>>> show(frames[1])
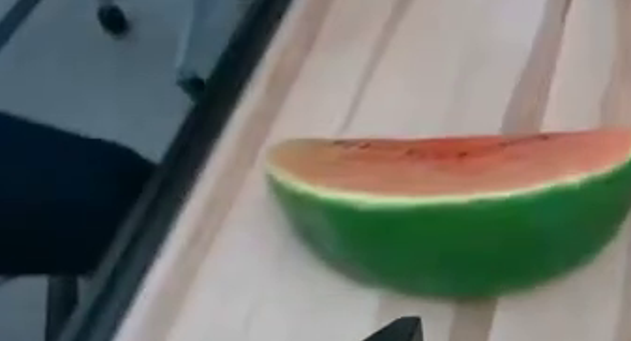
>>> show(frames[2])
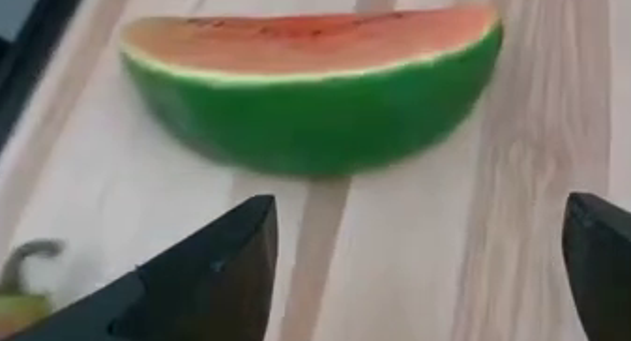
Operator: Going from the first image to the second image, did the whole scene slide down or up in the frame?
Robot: up
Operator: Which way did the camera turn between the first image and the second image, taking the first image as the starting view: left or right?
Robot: right
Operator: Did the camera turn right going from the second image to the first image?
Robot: no
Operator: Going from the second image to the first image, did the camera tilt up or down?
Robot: up
